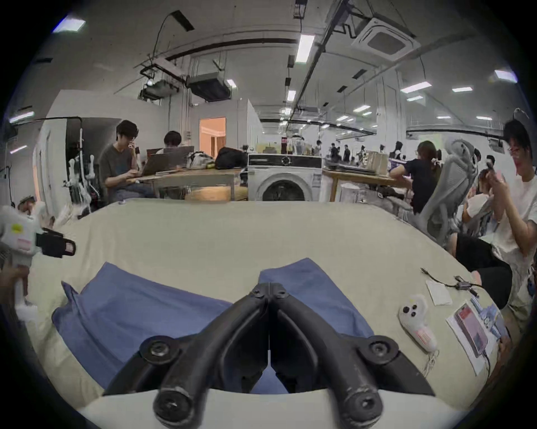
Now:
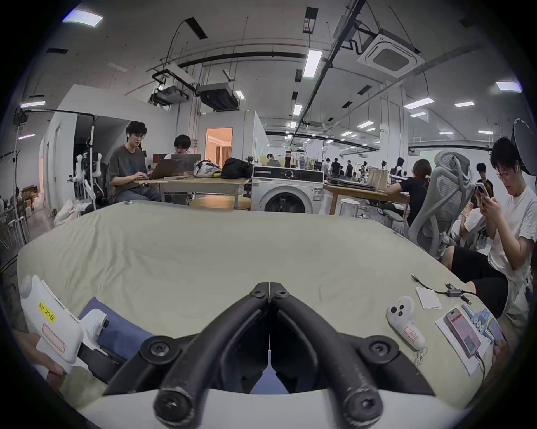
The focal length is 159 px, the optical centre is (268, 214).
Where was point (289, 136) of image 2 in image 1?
[284, 123]
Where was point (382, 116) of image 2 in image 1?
[378, 99]
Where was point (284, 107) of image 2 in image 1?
[277, 93]
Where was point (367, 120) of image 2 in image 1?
[363, 104]
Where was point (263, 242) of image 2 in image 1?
[262, 236]
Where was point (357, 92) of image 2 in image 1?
[352, 77]
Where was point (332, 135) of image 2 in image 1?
[328, 120]
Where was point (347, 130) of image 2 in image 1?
[343, 115]
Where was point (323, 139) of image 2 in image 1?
[319, 124]
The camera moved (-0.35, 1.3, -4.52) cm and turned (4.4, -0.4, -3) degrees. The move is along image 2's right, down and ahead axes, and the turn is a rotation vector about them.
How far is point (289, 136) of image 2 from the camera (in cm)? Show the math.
In image 1: (284, 123)
Lens distortion: too large to triangulate
Estimated depth: about 729.2 cm
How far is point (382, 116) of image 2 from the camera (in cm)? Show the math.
In image 1: (378, 99)
Lens distortion: too large to triangulate
Estimated depth: about 451.3 cm
